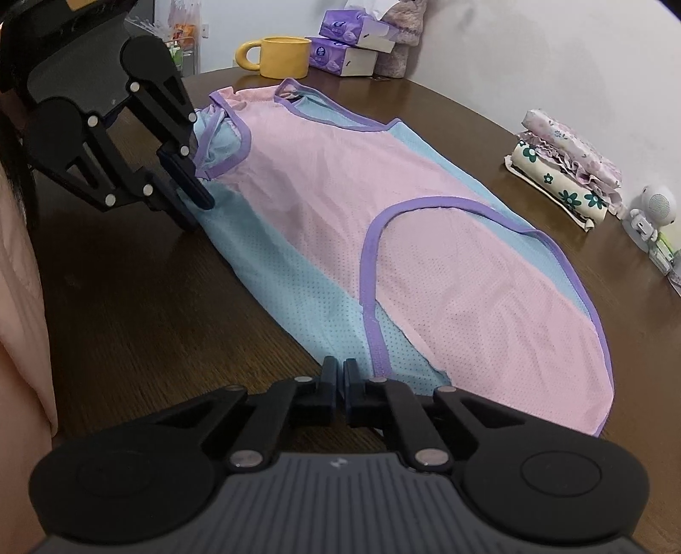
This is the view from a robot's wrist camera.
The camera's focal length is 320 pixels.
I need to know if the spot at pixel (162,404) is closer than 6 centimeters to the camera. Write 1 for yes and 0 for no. 0
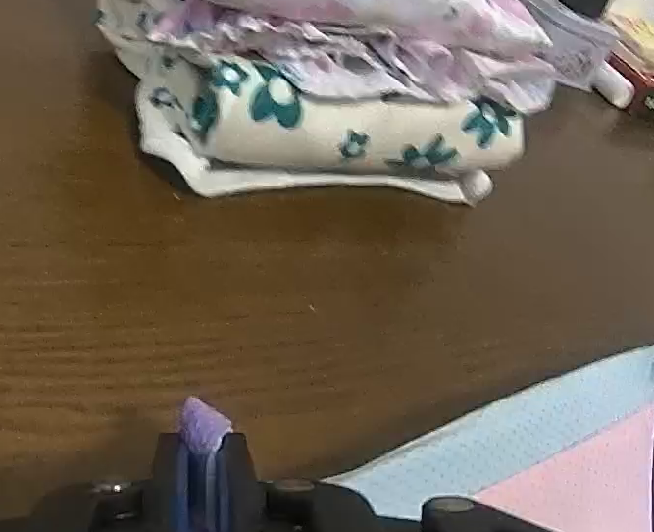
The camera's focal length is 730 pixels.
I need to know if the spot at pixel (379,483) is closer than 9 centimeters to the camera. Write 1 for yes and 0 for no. 0
